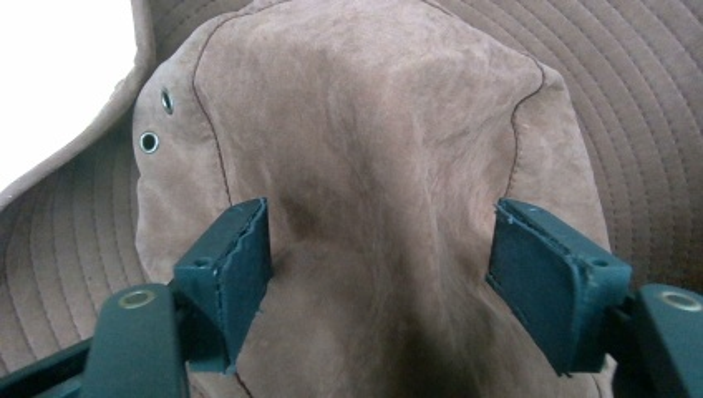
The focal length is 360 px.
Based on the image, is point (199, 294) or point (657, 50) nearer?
point (199, 294)

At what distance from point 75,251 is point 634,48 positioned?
290mm

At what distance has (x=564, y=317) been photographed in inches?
2.82

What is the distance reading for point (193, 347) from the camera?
2.75 inches

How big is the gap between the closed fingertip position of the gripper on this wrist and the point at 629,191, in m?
0.143

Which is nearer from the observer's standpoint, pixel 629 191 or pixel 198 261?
pixel 198 261

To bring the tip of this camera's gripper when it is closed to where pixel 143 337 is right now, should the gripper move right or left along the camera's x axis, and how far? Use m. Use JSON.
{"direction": "left", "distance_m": 0.041}

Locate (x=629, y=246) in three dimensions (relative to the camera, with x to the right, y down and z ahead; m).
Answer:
(0.140, 0.023, 0.179)

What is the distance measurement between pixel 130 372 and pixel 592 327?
0.079m

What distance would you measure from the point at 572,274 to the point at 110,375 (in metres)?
0.079

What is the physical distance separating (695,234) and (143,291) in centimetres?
22.9

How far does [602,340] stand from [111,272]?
7.50 inches

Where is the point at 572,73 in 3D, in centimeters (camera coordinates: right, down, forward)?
(11.4, -6.5, 18.3)

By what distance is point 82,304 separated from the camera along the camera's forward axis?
0.166 meters

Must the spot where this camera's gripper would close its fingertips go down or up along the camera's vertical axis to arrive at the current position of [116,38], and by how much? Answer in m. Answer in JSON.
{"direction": "up", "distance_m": 0.091}

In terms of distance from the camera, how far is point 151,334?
56mm

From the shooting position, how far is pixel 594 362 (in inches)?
2.76

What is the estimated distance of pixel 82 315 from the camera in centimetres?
16.6

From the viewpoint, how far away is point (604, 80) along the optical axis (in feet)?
0.593

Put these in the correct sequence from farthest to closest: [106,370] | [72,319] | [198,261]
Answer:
1. [72,319]
2. [198,261]
3. [106,370]

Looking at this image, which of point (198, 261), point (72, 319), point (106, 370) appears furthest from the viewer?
point (72, 319)

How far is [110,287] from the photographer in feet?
0.554

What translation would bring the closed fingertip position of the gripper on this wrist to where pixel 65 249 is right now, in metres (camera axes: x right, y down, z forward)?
(-0.143, 0.015, 0.055)

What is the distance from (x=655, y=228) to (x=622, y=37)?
97mm

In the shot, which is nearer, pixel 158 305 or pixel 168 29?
pixel 158 305

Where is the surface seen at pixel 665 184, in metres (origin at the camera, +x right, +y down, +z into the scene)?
(0.153, -0.007, 0.173)

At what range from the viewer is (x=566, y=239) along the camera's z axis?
0.250ft
